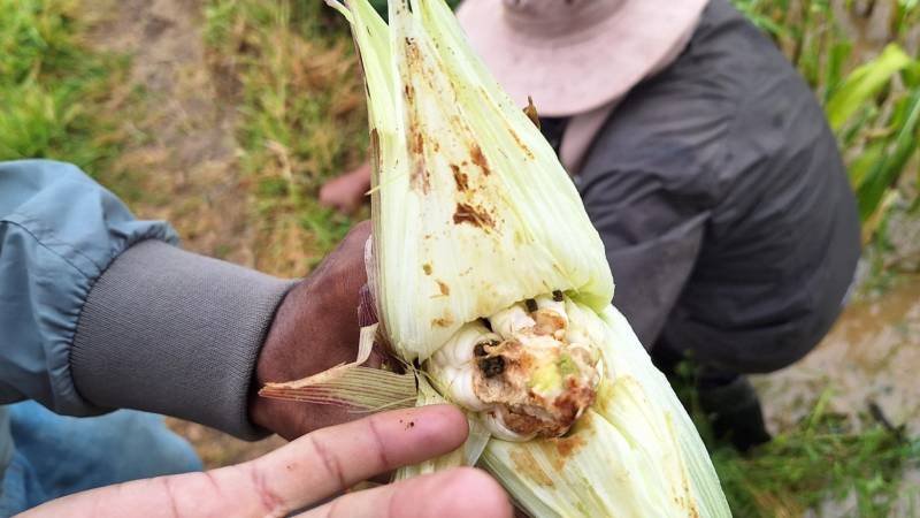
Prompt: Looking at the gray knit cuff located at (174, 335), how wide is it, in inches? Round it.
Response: Probably around 3 inches.

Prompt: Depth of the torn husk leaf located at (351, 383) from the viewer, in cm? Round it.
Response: Somewhere near 31 centimetres.

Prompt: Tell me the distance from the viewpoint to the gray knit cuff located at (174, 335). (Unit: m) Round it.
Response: That's 0.38 metres.

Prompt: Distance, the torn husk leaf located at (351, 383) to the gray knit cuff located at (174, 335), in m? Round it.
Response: About 0.10 metres, straight-line.

